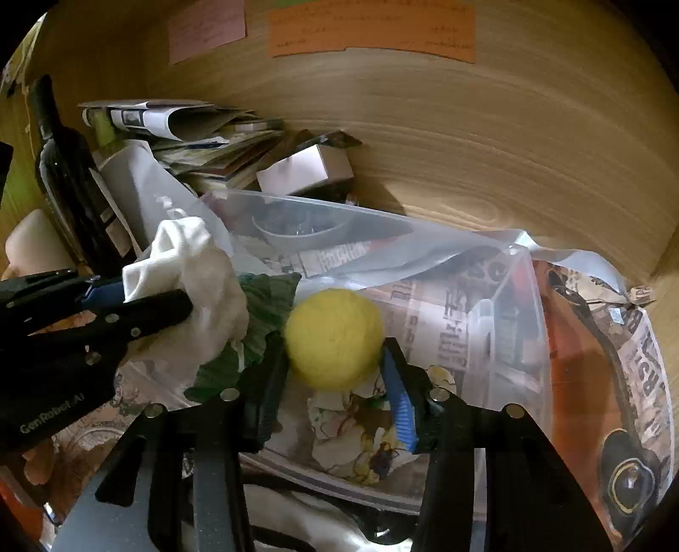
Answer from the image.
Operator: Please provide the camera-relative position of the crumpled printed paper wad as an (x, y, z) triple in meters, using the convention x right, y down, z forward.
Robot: (0.015, 0.088, 0.123)
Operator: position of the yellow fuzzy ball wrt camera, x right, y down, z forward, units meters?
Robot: (0.001, 0.022, 0.101)
